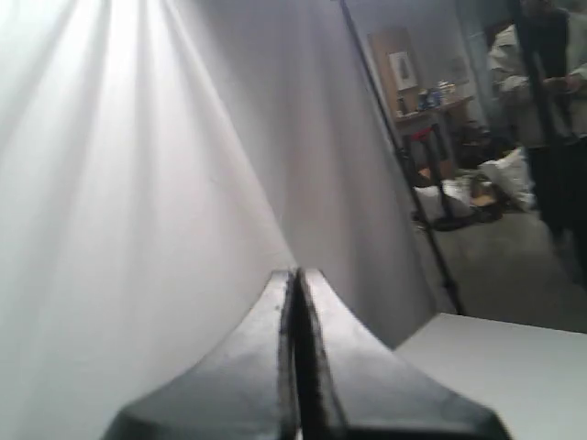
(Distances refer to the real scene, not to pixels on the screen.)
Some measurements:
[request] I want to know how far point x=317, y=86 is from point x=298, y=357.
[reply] 950 millimetres
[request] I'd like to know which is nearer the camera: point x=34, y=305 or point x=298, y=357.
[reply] point x=298, y=357
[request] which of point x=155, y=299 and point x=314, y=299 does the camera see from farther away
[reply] point x=155, y=299
